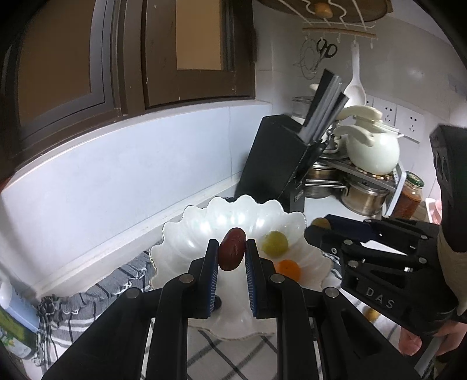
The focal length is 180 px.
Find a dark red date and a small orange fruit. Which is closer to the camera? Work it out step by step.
Dark red date: at (232, 248), depth ≈ 11.5 cm
Small orange fruit: at (287, 268), depth ≈ 25.5 cm
Comparison: 11.5 < 25.5
Closer: dark red date
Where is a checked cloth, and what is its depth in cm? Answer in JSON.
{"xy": [233, 351], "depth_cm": 18.3}
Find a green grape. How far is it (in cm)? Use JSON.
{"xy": [274, 243], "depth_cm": 29.8}
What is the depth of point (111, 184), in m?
0.26
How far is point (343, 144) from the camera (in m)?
0.41
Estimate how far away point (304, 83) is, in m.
0.44
